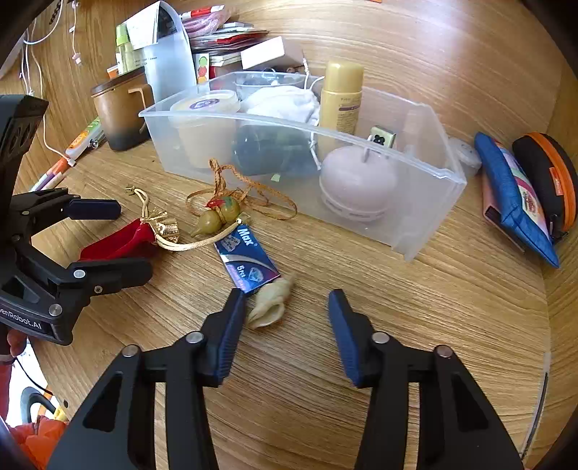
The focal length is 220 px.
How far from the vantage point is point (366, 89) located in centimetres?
19.1

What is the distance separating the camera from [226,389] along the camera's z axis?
95 millimetres

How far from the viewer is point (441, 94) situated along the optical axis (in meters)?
0.22

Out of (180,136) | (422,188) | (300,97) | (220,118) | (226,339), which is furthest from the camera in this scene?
(300,97)

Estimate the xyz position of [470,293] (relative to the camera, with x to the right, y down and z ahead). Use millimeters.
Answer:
(147, 42, 129)

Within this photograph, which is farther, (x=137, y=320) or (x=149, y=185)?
(x=149, y=185)

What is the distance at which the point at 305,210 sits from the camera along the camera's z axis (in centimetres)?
16.4

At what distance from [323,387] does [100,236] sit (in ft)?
0.70

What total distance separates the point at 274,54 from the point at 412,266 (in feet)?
1.00

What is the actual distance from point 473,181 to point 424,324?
25.1 cm

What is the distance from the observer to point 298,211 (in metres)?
0.17

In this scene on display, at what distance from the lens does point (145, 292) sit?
0.13 metres

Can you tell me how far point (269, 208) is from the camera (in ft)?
0.57

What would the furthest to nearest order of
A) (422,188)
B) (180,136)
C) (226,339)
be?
(180,136) → (422,188) → (226,339)

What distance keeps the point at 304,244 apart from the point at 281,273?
2.7cm

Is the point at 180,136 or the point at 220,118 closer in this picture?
the point at 220,118

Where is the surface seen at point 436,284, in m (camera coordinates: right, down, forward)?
(0.111, 0.033, 0.135)

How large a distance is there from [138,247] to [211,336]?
8.8cm

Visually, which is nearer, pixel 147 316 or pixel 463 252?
pixel 147 316

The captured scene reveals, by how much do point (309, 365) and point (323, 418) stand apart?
32 mm

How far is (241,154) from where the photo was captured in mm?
145

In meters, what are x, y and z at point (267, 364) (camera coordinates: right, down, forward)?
(-0.010, 0.066, 0.105)

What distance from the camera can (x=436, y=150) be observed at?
13.4 centimetres
